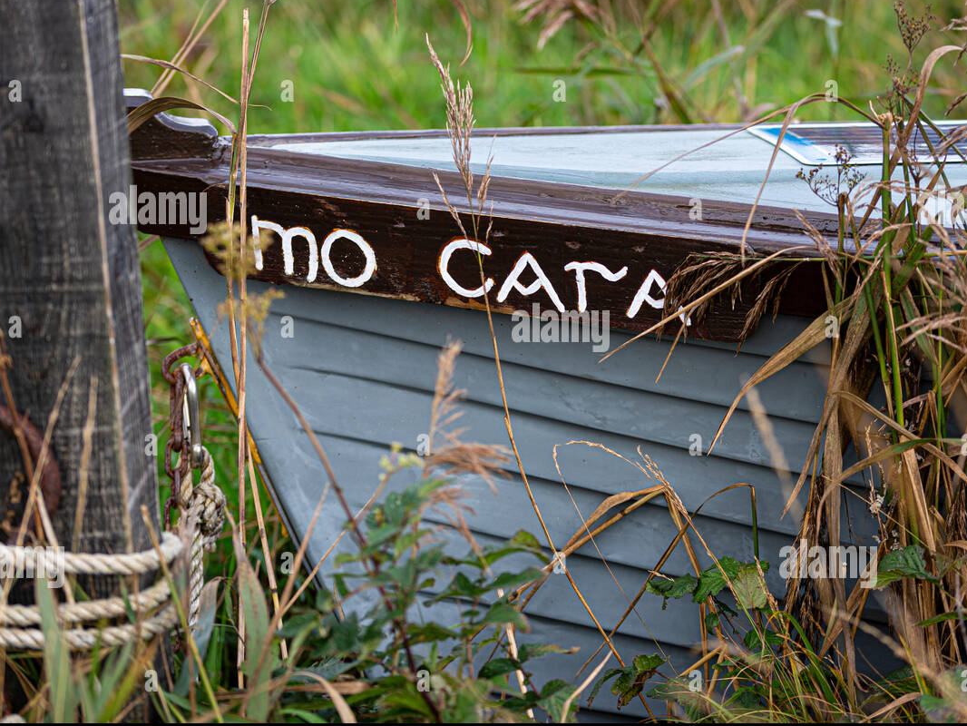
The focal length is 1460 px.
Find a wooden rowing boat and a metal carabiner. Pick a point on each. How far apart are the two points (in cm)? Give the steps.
Wooden rowing boat: pixel (553, 387), depth ≈ 189.0 cm
Metal carabiner: pixel (191, 416), depth ≈ 172.2 cm
Gap in the image plane ≈ 42.8 cm
Depth gap = 189.0 - 172.2 = 16.8 cm
Total distance = sqrt(gap in the image plane^2 + depth gap^2) = sqrt(42.8^2 + 16.8^2) = 46.0 cm
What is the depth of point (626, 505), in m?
1.953
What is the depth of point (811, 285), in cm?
177.8
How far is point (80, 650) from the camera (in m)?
1.566
